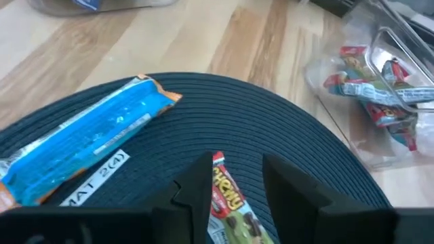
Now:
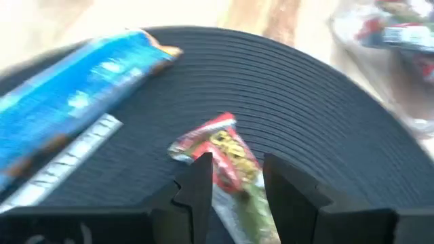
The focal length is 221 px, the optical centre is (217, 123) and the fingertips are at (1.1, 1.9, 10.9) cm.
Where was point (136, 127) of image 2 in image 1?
[143, 161]
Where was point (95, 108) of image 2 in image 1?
[112, 145]
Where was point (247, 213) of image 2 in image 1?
[234, 235]
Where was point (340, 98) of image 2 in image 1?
[310, 137]
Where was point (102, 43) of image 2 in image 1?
[120, 91]
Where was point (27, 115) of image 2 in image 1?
[59, 154]
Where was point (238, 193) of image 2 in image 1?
[226, 219]
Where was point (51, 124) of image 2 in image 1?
[77, 161]
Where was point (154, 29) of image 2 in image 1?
[158, 75]
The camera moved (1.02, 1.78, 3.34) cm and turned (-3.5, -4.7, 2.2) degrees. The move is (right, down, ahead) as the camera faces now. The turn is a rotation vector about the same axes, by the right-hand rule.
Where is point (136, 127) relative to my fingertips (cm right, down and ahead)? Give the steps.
In image 1: (143, 161)
Lens distortion: small
Corrected for the turn = (143, 161) rotated by (3.5, 4.7, -2.2) degrees = (164, 149)
Shift in x = 164 - 136 = 28 px
Pixels from centre = 164 - 217 = -53 px
Depth = (focal length * move right - pixels from centre * move ahead) / shift = (221 * 1.02 - (-53) * 3.34) / 28 = (225.42 - (-177.02)) / 28 = 402.44 / 28 = 14.4 cm
Right of the camera = (x - centre x) * depth / focal length = (136 - 217) * 14.4 / 221 = -5.3 cm
Down from the camera = (y - centre y) * depth / focal length = (127 - 123) * 14.4 / 221 = 0.3 cm
Offset = (right, down, depth) - fingertips = (-5.3, 0.3, 14.4) - (1.1, 1.9, 10.9) = (-6.4, -1.6, 3.5) cm
Between the fingers? no
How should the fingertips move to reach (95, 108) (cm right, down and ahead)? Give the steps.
In image 1: (112, 145)
Lens distortion: small
Corrected for the turn = (112, 145) rotated by (3.5, 4.7, -2.2) degrees = (134, 134)
Shift in x = 134 - 95 = 39 px
Pixels from centre = 134 - 217 = -83 px
Depth = (focal length * move right - pixels from centre * move ahead) / shift = (221 * 1.02 - (-83) * 3.34) / 39 = (225.42 - (-277.22)) / 39 = 502.64 / 39 = 12.9 cm
Right of the camera = (x - centre x) * depth / focal length = (95 - 217) * 12.9 / 221 = -7.1 cm
Down from the camera = (y - centre y) * depth / focal length = (108 - 123) * 12.9 / 221 = -0.9 cm
Offset = (right, down, depth) - fingertips = (-7.1, -0.9, 12.9) - (1.1, 1.9, 10.9) = (-8.2, -2.8, 2.0) cm
Between the fingers? no
